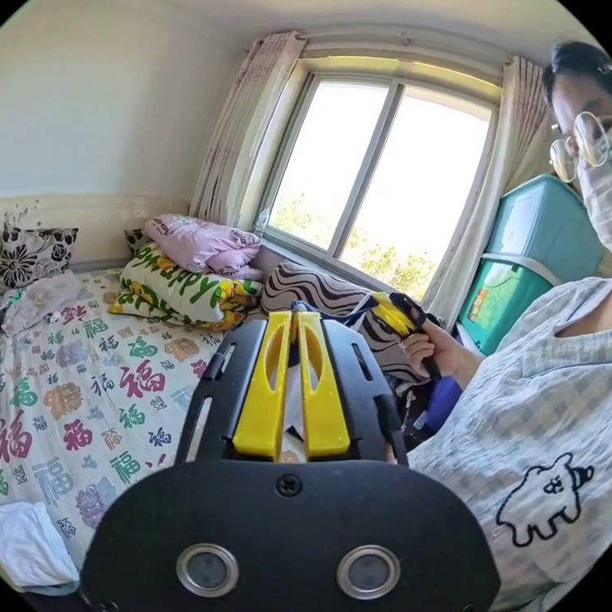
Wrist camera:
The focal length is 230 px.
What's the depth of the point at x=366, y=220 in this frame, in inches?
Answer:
54.2
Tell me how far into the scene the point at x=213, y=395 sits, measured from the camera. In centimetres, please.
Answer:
7.3
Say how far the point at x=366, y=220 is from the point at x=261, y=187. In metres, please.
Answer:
0.847
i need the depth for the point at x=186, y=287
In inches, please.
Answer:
44.5
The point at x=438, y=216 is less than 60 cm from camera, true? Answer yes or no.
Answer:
no
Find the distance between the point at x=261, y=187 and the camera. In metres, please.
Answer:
1.595
